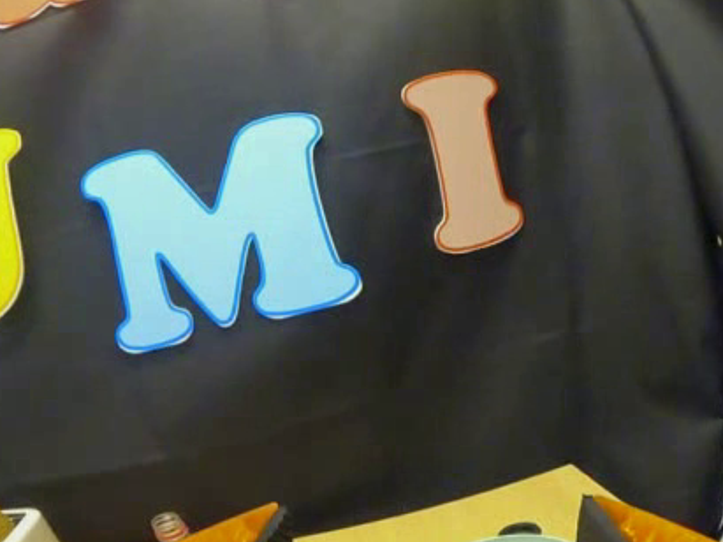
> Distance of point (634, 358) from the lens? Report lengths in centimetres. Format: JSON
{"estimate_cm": 77.5}
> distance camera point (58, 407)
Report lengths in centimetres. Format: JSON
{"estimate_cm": 71.5}
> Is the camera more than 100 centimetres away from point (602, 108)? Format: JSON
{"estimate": false}
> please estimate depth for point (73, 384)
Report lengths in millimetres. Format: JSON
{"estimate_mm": 720}
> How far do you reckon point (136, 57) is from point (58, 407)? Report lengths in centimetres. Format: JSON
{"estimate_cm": 58.8}
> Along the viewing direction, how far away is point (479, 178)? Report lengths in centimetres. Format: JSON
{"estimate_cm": 80.8}
